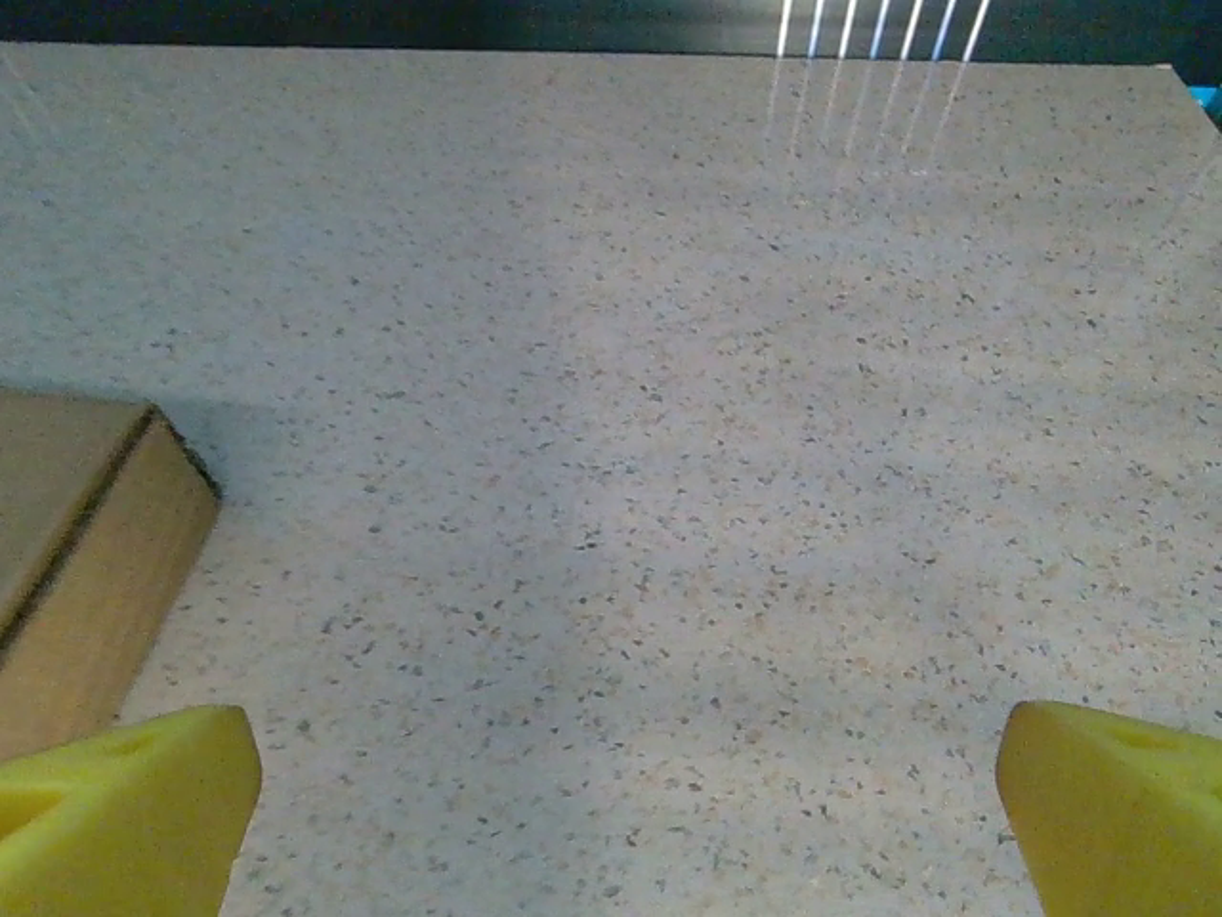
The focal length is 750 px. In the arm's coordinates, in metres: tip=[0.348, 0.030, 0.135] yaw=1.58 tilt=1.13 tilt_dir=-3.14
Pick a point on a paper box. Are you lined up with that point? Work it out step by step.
Paper box: pixel (86, 554)
Spot straight below the gripper: (625, 901)
Offset right in the image ≈ -0.145 m
Offset up in the image ≈ 0.076 m
Image right, in the arm's axes = (cos(yaw), sin(yaw)) = (cos(1.58), sin(1.58)) = (-0.009, 1.000)
Image up, in the arm's axes = (-sin(yaw), cos(yaw)) = (-1.000, -0.009)
Move = offset right × image right + offset up × image up = -0.145 × (-0.009, 1.000) + 0.076 × (-1.000, -0.009) = (-0.075, -0.146) m
New position = tip + move = (0.348, 0.030) + (-0.075, -0.146) = (0.273, -0.116) m
Distance to move = √((-0.075)² + (-0.146)²) = 0.164 m
Lined up (within 0.02 m)? 0.164 ≥ 0.02, so no
